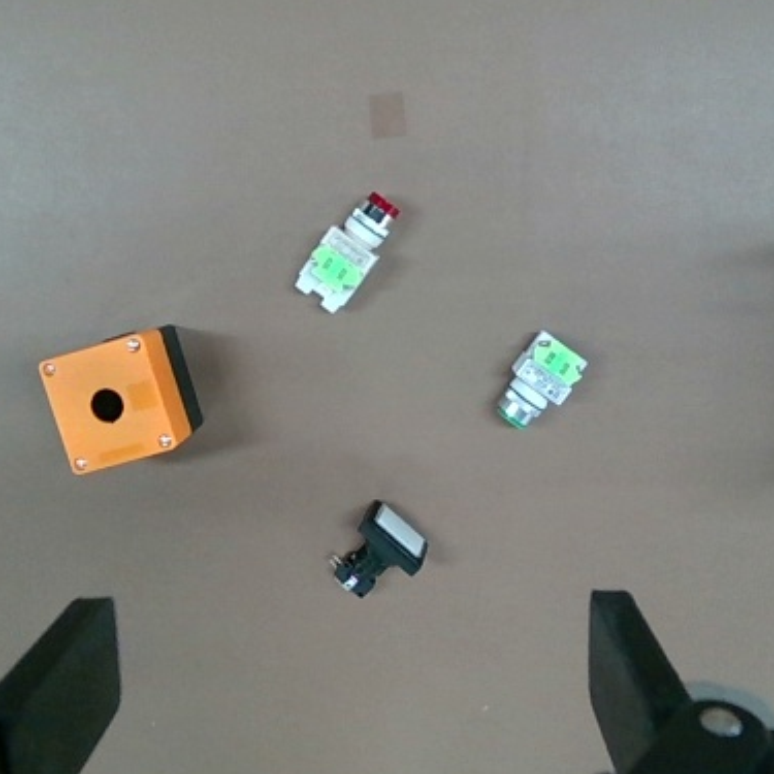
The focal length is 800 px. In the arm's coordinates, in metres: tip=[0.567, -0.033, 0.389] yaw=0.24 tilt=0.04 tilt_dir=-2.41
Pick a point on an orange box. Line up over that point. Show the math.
Orange box: at (124, 405)
Spot straight below the gripper: (417, 337)
Offset right in the picture ≈ -0.180 m
Offset up in the picture ≈ -0.030 m
Picture right, in the arm's axes = (cos(yaw), sin(yaw)) = (cos(0.24), sin(0.24)) = (0.971, 0.238)
Picture up, in the arm's axes = (-sin(yaw), cos(yaw)) = (-0.238, 0.971)
Move = offset right × picture right + offset up × picture up = -0.180 × (0.971, 0.238) + (-0.030) × (-0.238, 0.971) = (-0.168, -0.072) m
New position = tip + move = (0.567, -0.033) + (-0.168, -0.072) = (0.399, -0.105) m
Distance to move = √((-0.168)² + (-0.072)²) = 0.183 m
Lined up already (within 0.02 m)? 0.183 ≥ 0.02, so no
